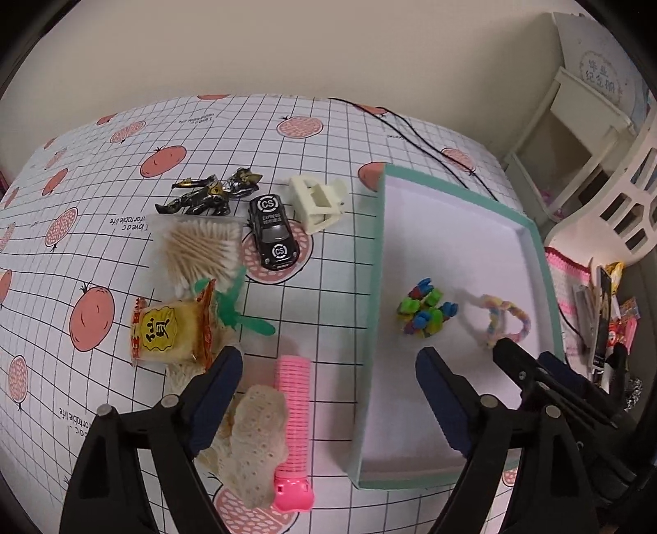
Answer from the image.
Prompt: Which way should I push the black toy car to get it farther from the yellow snack packet @ x=168, y=333: right or left, from the camera's view?
Response: right

Prompt: After exchanging the positions of the beige perforated insole and the green propeller toy, would the camera see the green propeller toy as the nearer of the two?
Response: yes

Prompt: Which of the yellow snack packet @ x=168, y=333 or the black toy car could the wrist camera touch with a longer straight move?
Response: the black toy car

Prompt: Would an on-camera flash light the green propeller toy more strongly than the beige perforated insole?
Response: no

Prompt: If this photo were mirrored left-to-right, would the yellow snack packet @ x=168, y=333 then appear to the right of the black toy car?
Response: yes

Prompt: Moving your eyes downward from the top of the picture, which do you hit first: the black toy car or the green propeller toy?
Response: the black toy car

